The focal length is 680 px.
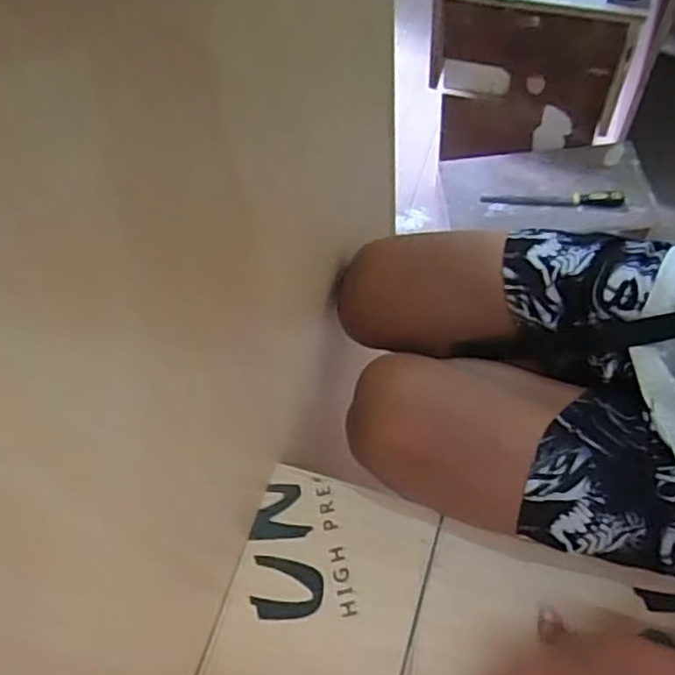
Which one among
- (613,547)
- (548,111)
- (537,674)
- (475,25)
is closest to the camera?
(537,674)

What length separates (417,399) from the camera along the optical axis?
0.543m

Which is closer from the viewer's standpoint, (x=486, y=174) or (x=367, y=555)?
(x=367, y=555)

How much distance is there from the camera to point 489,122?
1.518 meters

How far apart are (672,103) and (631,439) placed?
5.300ft

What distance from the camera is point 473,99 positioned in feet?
4.824

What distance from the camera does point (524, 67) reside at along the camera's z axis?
1.366m

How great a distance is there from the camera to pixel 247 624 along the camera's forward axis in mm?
536

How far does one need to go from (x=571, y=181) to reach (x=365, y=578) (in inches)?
43.82

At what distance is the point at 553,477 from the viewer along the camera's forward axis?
50.2 centimetres

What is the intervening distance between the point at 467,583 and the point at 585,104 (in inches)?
45.89

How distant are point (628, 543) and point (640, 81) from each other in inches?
45.69

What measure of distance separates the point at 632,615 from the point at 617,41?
121.0 centimetres

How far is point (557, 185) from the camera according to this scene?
55.56 inches

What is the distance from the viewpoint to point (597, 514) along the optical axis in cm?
49.8

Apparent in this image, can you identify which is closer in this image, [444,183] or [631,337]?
[631,337]

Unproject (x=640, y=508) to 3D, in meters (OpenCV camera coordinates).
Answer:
(0.225, 0.127, 0.494)

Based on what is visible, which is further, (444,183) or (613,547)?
(444,183)

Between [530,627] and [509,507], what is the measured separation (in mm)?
91

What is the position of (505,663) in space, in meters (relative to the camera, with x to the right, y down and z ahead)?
(0.125, 0.243, 0.504)

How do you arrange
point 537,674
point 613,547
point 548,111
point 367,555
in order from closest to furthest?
point 537,674 → point 613,547 → point 367,555 → point 548,111

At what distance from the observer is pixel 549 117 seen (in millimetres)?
1439

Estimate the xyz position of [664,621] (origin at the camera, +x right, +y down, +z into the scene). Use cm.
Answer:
(24.6, 21.4, 50.3)
